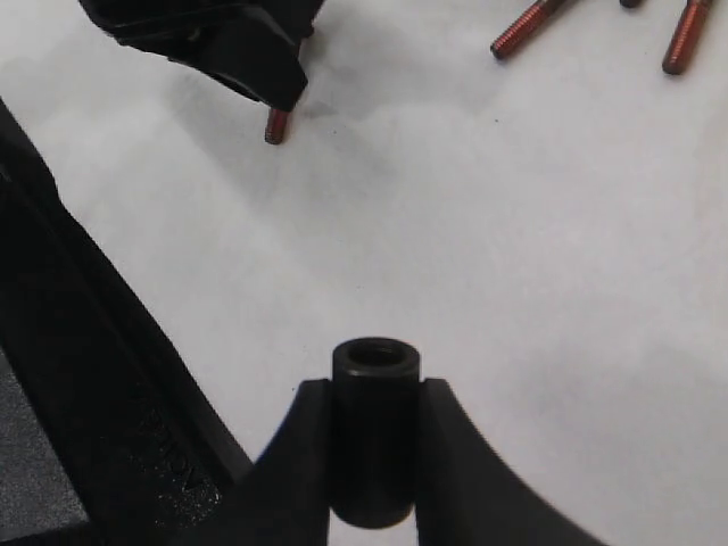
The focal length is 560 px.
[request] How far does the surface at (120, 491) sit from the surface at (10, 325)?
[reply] Approximately 127mm.
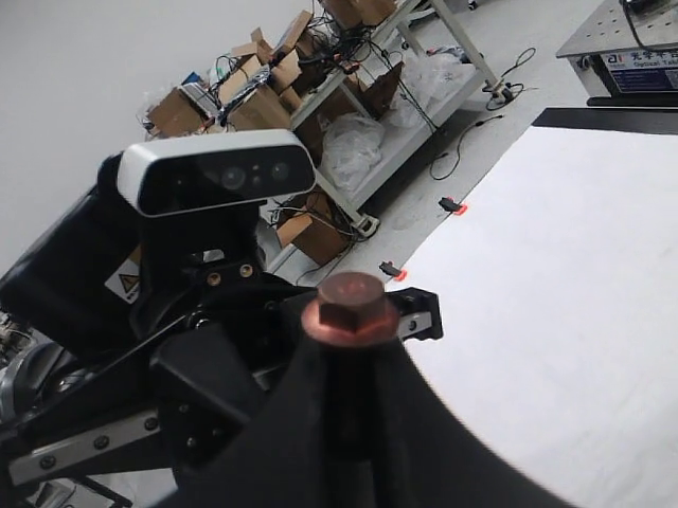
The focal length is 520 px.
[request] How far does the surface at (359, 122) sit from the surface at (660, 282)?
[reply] Approximately 2629mm.
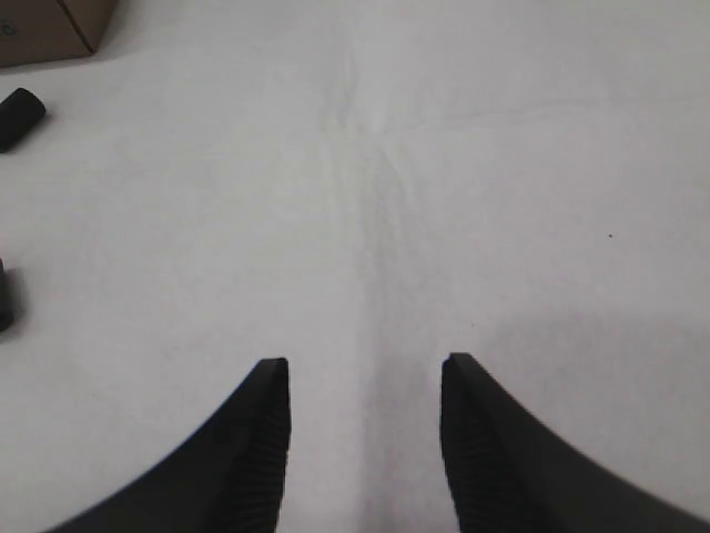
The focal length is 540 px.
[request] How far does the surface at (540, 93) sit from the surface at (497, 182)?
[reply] Approximately 66mm.
